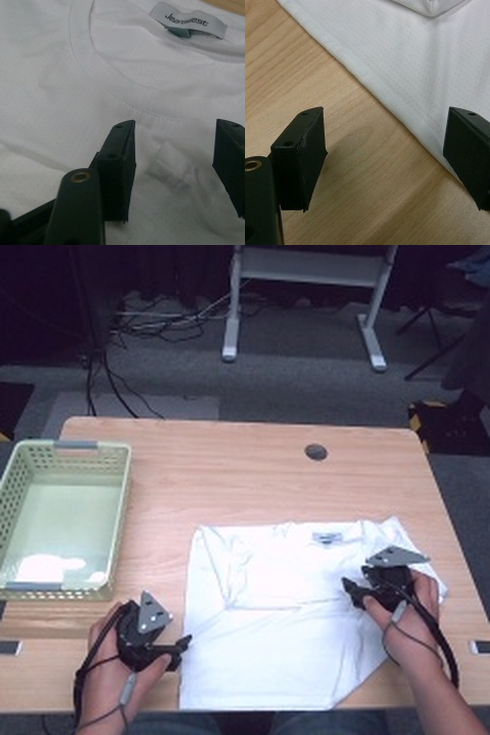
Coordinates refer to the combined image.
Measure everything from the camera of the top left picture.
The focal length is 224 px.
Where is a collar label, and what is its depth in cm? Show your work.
Pixel: (187, 20)
Endpoints: (150, 14), (225, 32)
Apparent span = sqrt((225 - 150)^2 + (32 - 14)^2) = 77 px
Physical span ≈ 5.8 cm
Depth = focal length * physical span / apparent span = 224 * 5.8 / 77 = 16.9 cm
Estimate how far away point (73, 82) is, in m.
0.138
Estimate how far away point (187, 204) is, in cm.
9.2
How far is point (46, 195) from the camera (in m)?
0.109
